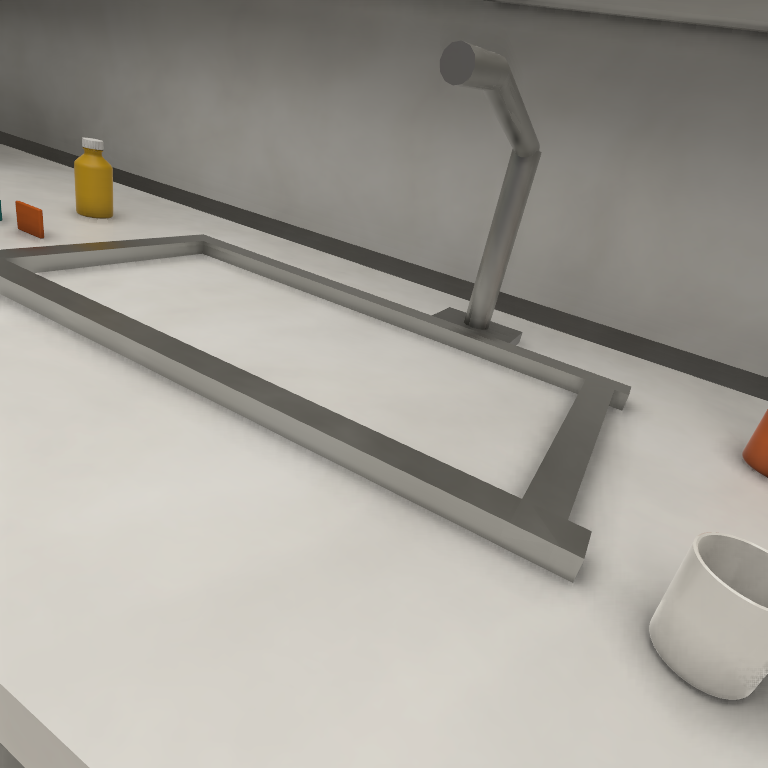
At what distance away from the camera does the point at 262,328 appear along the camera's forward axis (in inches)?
29.51

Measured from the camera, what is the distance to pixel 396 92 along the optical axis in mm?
1230

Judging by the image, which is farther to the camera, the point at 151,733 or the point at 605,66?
the point at 605,66

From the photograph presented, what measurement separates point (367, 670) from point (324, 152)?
1.31 meters

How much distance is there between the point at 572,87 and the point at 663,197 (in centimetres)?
28.6

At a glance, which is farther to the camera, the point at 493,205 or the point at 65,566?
the point at 493,205

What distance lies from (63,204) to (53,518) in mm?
1044

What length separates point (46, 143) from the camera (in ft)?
6.09

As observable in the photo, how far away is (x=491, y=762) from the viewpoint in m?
0.28

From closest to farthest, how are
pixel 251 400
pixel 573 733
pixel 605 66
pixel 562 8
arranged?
1. pixel 573 733
2. pixel 251 400
3. pixel 605 66
4. pixel 562 8

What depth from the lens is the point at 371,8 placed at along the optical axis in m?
1.20

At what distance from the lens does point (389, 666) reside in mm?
315

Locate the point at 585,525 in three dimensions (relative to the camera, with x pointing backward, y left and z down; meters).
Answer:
(-0.482, -0.183, 0.129)

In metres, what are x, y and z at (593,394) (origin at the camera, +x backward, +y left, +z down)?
(-0.709, -0.280, 0.014)

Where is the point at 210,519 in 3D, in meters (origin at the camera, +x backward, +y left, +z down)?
(-0.394, 0.129, 0.101)

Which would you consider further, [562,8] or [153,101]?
[153,101]

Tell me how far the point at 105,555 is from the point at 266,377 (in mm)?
300

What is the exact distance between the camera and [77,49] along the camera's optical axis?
165.9 centimetres

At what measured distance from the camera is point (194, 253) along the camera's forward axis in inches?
39.88

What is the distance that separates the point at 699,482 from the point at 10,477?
0.67 metres

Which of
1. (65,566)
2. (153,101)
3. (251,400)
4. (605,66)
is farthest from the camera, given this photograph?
(153,101)

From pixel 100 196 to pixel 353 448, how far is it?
939 millimetres

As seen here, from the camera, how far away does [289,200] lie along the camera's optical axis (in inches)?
57.25
